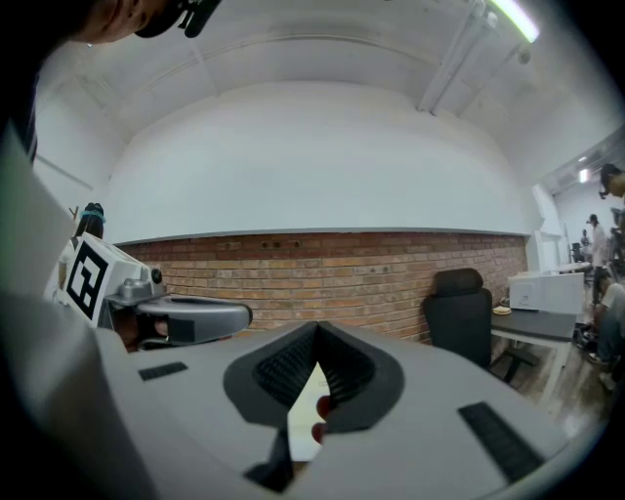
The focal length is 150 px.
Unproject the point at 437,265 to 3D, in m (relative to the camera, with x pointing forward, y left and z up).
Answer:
(0.864, -0.851, -0.109)

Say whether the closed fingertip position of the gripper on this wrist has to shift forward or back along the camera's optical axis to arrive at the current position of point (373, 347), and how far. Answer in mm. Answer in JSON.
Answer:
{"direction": "back", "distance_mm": 39}

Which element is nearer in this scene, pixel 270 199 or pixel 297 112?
pixel 270 199

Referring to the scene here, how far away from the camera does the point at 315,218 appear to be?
740 mm

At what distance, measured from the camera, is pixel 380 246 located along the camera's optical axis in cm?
87.1

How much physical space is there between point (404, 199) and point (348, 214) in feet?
1.250

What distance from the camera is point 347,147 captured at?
0.833m

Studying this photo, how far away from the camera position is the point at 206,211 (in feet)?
2.400

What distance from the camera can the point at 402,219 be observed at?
2.490 ft

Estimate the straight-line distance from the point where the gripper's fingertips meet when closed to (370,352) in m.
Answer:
0.055

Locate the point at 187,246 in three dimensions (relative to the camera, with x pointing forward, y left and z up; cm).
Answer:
(83.9, 90.7, 2.1)

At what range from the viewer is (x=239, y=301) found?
0.787 metres

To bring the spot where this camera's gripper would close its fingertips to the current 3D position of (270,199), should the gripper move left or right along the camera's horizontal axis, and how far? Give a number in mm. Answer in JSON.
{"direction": "left", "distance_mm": 244}

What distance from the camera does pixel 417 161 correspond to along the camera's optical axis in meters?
0.850

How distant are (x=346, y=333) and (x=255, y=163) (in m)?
0.992

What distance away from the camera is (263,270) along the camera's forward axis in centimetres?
82.4

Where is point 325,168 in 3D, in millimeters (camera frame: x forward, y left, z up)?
(795, -52, 473)

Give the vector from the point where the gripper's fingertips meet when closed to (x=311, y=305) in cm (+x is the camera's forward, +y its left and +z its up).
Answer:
(69.1, 2.5, -25.9)

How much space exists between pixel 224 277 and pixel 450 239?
1614 mm

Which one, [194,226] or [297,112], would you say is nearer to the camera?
[194,226]

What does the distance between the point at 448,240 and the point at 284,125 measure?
58.04 inches

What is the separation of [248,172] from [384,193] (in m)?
0.810

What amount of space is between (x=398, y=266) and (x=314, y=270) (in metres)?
0.525

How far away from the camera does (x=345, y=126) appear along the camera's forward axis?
874 millimetres
